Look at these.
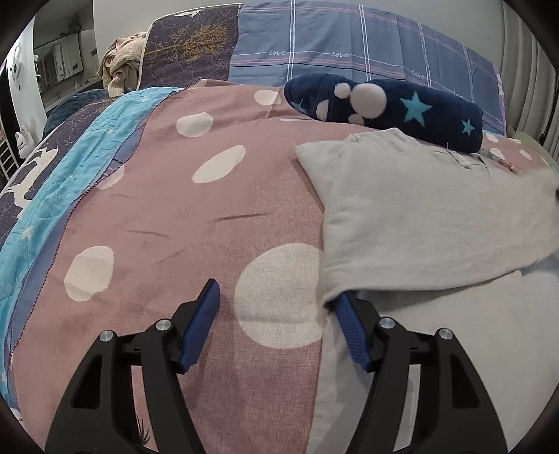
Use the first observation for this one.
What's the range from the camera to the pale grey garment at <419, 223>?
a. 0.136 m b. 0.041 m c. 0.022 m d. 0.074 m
a

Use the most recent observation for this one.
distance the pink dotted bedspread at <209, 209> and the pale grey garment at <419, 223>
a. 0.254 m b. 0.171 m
b

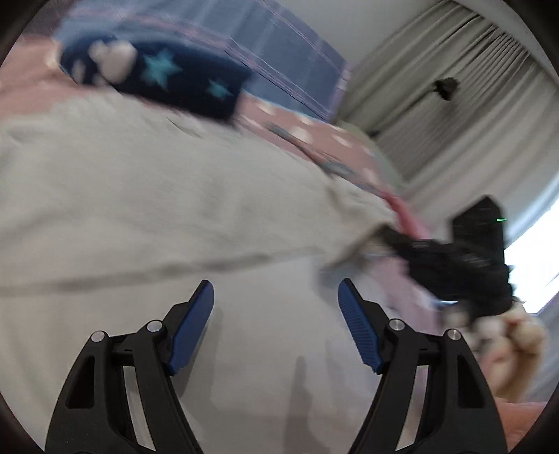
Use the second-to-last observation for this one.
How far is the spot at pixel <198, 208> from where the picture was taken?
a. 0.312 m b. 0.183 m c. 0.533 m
b

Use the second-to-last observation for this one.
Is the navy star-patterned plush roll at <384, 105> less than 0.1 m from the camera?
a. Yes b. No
b

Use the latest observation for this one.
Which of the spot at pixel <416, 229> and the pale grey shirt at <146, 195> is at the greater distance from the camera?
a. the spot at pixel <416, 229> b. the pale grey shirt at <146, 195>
a

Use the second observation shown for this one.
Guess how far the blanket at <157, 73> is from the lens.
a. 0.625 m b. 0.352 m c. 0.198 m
c

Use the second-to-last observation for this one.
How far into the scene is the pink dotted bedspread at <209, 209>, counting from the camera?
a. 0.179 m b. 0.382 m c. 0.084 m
a

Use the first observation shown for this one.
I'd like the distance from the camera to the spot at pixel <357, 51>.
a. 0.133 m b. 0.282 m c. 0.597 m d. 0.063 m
c

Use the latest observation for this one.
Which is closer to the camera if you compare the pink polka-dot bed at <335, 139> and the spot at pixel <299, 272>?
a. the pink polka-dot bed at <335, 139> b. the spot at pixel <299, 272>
b

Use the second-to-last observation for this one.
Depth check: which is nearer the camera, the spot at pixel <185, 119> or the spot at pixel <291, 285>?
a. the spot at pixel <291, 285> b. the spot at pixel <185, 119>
a

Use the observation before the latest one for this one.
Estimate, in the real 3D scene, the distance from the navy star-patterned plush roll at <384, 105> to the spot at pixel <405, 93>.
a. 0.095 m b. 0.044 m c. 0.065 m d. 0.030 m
b

